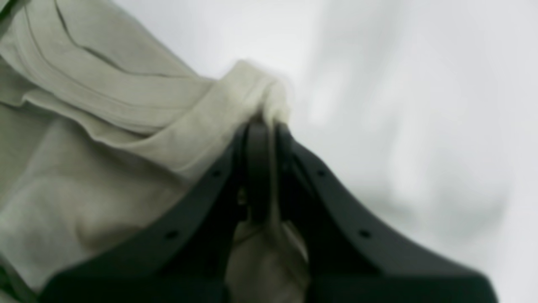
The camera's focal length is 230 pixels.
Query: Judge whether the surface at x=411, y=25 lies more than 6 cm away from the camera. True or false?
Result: true
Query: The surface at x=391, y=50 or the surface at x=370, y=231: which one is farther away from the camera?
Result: the surface at x=391, y=50
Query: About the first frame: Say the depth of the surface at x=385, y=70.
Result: 14.0 cm
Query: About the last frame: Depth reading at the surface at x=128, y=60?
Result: 12.6 cm
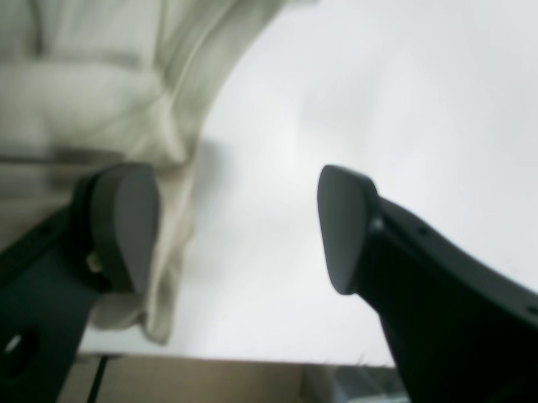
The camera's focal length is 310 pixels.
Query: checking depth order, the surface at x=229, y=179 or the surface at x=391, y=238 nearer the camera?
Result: the surface at x=391, y=238
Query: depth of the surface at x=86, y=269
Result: 7.8 cm
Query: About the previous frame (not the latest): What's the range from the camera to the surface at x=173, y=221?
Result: 6.4 cm
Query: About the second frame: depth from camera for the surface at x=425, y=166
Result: 21.1 cm
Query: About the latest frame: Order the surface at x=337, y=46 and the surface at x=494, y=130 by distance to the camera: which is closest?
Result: the surface at x=337, y=46
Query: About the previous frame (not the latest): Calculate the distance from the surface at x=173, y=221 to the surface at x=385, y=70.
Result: 14.1 cm
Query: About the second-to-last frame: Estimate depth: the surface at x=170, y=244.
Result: 5.6 cm
